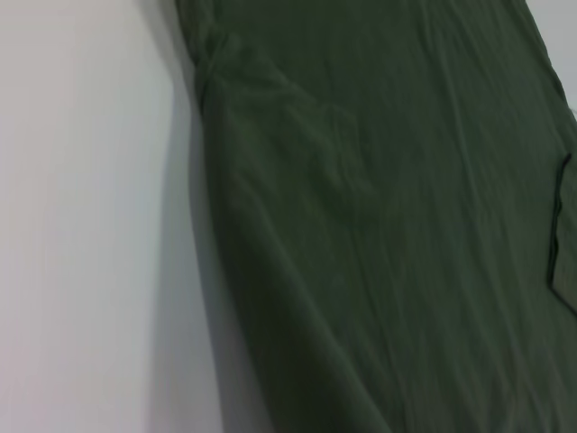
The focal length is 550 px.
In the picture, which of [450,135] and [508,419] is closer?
[508,419]

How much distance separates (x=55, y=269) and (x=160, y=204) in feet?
0.166

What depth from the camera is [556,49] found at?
68.7 cm

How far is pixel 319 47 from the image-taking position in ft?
1.094

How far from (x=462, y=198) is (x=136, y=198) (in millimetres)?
238

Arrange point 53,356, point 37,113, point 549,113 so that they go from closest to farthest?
point 53,356, point 37,113, point 549,113

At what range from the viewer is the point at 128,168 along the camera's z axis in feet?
0.714

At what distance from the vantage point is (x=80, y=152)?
0.679 feet

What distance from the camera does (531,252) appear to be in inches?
16.13

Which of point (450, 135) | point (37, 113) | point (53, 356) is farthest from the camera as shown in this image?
point (450, 135)

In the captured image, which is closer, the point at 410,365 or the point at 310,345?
the point at 310,345

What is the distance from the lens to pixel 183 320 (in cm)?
20.7

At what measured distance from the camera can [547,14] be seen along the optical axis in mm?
722

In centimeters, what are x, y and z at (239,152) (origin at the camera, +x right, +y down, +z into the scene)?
(-1.9, -3.1, 24.7)

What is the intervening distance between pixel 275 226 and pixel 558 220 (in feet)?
1.069

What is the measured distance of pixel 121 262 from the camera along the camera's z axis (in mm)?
200

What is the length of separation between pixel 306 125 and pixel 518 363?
195mm

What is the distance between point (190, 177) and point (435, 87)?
248mm

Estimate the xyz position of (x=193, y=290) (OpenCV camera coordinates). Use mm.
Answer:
(-35, 27, 215)

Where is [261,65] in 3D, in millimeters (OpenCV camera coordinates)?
(-10, -79, 282)

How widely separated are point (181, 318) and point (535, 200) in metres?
0.350

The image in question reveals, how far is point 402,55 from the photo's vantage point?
398mm

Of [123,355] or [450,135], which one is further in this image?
[450,135]
